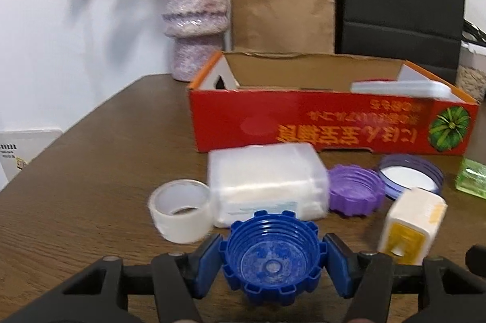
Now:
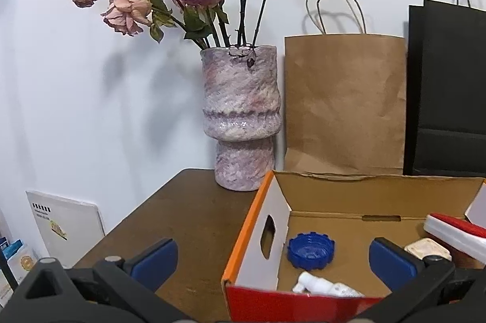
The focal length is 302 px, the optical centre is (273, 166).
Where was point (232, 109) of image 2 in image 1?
[189, 10]
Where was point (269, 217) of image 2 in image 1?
[219, 76]
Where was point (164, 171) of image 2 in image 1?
[124, 83]
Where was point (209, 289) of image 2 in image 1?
[174, 131]
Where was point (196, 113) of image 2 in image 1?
[155, 25]
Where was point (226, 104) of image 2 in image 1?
[184, 6]
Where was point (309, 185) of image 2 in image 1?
[252, 63]
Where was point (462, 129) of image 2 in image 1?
[382, 23]
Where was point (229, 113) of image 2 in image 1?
[186, 14]
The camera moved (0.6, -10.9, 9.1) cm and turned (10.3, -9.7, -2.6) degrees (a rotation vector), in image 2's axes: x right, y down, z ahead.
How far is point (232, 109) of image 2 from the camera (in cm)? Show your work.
Match in image 1: (189, 10)
Lens distortion: too large to triangulate
Estimated depth ≈ 44.0 cm
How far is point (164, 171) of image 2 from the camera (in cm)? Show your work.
Match in image 1: (124, 83)
Lens distortion: too large to triangulate
Estimated depth ≈ 66.7 cm
